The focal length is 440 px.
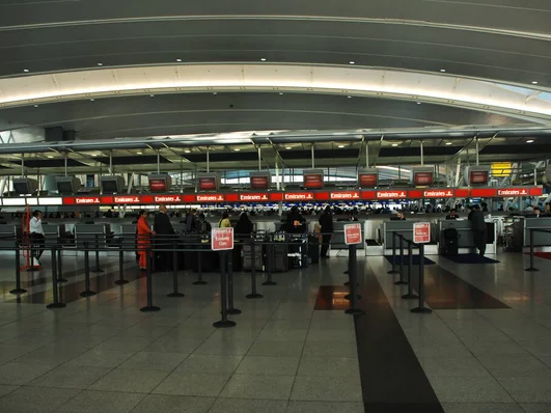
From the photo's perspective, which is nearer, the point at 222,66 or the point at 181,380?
the point at 181,380

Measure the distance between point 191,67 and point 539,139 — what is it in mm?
16360

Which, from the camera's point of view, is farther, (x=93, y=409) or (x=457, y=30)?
(x=457, y=30)

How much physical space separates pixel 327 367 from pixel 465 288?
579cm

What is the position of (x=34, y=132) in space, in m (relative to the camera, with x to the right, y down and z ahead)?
(-15.43, -4.76, 28.32)

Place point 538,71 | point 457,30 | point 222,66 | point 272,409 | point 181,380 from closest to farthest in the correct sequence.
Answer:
point 272,409 → point 181,380 → point 457,30 → point 538,71 → point 222,66

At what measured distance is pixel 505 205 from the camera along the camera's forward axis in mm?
29726

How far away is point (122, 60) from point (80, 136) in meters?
13.7

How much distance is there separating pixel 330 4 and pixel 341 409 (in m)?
11.8

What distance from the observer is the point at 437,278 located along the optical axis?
11.0 m

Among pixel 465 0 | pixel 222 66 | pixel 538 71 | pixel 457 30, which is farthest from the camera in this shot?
pixel 222 66

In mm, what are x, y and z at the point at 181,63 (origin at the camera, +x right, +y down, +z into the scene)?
(-3991, -6032, 18655)

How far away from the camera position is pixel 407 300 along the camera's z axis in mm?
8546

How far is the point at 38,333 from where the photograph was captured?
661cm

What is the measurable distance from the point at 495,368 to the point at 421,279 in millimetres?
2804

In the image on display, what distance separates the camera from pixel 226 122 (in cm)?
2815

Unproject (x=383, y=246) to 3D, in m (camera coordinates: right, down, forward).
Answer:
(4.02, 1.49, 16.39)

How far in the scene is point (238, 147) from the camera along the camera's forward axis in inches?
799

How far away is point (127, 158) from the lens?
1057 inches

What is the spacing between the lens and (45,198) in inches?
788

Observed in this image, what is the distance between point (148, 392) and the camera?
4.36 m

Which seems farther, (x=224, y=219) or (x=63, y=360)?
(x=224, y=219)

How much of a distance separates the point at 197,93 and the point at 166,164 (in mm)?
5752
